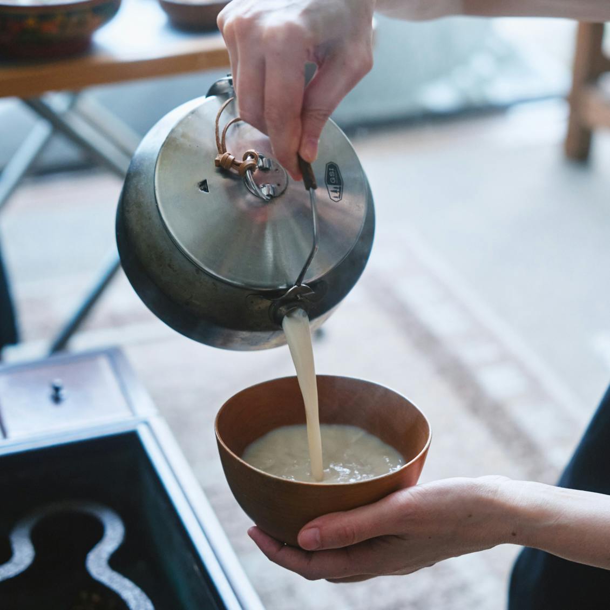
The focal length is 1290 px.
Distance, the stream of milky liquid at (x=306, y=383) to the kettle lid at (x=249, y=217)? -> Estimated: 10.6 centimetres.
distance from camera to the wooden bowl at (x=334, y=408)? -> Roughly 80.1 centimetres.
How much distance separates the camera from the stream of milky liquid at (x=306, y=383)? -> Somewhere near 75.8 centimetres.
